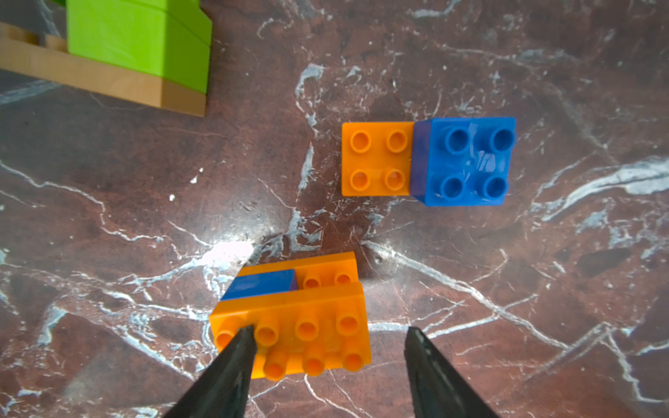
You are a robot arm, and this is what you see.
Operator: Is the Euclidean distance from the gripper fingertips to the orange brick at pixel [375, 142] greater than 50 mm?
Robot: yep
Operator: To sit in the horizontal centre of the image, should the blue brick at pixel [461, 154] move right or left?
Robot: left
